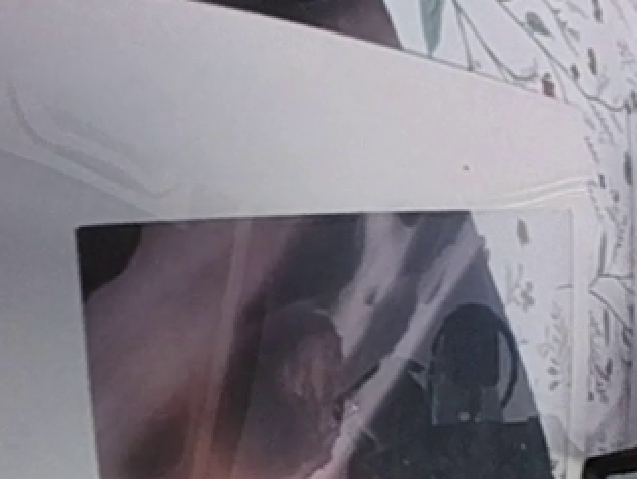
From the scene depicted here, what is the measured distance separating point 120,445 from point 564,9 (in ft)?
0.992

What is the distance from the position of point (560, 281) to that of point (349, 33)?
0.171 m

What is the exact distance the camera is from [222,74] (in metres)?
0.157

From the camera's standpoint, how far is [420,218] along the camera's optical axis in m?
0.217

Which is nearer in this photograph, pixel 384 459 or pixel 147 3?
pixel 147 3

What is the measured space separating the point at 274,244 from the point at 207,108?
37 mm

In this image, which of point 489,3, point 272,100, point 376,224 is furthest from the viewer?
point 489,3

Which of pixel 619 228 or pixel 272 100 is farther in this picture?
pixel 619 228

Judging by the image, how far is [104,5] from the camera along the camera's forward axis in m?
0.134

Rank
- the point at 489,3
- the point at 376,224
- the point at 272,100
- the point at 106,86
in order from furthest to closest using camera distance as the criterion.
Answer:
1. the point at 489,3
2. the point at 376,224
3. the point at 272,100
4. the point at 106,86

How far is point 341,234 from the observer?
18.8 cm

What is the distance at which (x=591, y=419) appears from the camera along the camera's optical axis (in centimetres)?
34.7

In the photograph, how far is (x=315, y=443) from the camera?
17.8 centimetres

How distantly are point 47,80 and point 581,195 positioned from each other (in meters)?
0.275

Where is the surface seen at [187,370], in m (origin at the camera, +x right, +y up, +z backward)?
(-0.028, -0.029, -0.147)

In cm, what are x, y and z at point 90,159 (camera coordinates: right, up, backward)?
(-4.5, 1.6, -13.1)

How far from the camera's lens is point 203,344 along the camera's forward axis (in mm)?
151

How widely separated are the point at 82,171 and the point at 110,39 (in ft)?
0.095

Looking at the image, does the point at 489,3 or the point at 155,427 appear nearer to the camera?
the point at 155,427

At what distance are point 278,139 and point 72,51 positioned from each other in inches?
2.31

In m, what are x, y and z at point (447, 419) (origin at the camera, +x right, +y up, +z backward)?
(0.045, -0.061, -0.230)

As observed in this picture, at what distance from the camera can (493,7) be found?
26.6cm

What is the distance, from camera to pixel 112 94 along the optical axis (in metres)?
0.135
